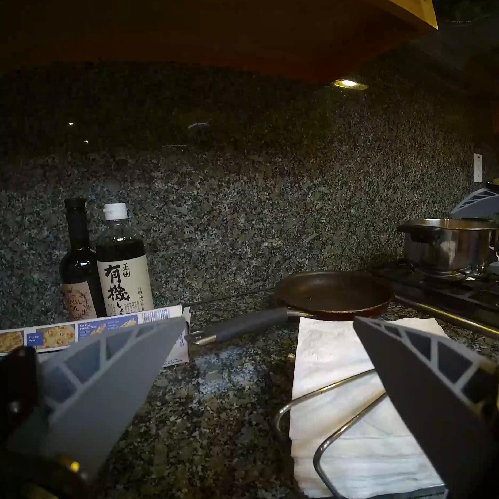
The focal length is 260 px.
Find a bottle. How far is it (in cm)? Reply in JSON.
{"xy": [122, 261], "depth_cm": 33.7}
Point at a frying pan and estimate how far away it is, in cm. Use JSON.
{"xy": [336, 296], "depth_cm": 48.7}
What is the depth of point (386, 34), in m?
0.364
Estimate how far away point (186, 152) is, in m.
0.458
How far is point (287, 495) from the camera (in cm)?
15.7
